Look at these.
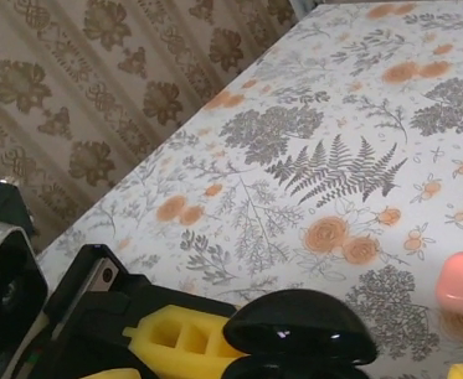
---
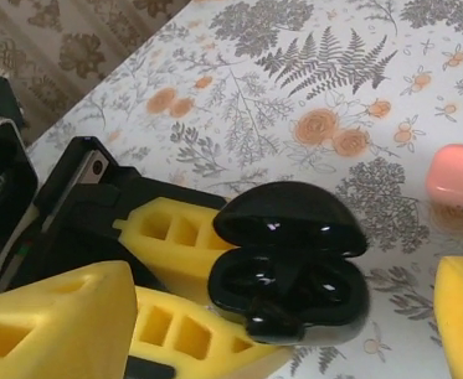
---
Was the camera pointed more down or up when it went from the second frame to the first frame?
up

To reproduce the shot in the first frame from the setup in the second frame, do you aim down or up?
up

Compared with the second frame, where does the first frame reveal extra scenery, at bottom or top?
top

